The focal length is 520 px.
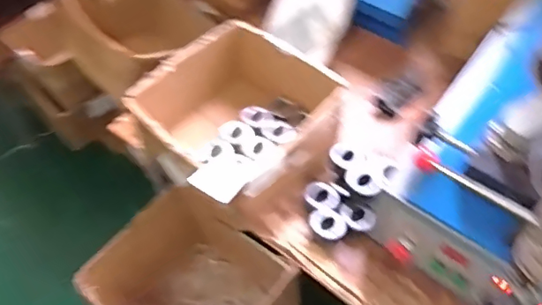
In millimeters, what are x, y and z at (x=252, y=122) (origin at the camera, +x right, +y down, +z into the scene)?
(-39, -66, 1123)

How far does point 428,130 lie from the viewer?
2.753 feet

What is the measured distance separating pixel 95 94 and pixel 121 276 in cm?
73.7

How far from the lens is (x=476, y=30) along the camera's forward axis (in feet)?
4.07

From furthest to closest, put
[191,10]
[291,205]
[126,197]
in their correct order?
[126,197] → [191,10] → [291,205]

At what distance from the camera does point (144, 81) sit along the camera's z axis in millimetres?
1015

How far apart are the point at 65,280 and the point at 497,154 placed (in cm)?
153.0

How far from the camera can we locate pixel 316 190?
1.03 metres

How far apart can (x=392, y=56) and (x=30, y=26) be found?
115.3 cm

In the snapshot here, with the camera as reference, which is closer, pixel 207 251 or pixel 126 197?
pixel 207 251

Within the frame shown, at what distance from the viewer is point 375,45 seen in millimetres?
1279

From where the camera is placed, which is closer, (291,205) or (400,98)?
(291,205)

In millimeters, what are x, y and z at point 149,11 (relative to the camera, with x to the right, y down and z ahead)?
(-364, -423, 1547)

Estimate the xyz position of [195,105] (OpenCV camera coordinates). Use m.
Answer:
(-0.172, -0.107, 1.172)

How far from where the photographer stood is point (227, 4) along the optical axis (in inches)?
53.50

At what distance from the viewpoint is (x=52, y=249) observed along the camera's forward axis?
72.60 inches

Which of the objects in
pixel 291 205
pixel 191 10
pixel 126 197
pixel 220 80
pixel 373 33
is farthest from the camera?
pixel 126 197

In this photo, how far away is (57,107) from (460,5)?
1.22 m

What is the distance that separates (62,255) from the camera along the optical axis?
1.85 m

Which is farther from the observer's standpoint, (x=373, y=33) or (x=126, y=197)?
(x=126, y=197)

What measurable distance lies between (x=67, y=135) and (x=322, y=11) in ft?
3.07

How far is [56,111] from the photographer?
1650 mm

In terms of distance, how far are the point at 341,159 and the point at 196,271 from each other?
0.47 metres
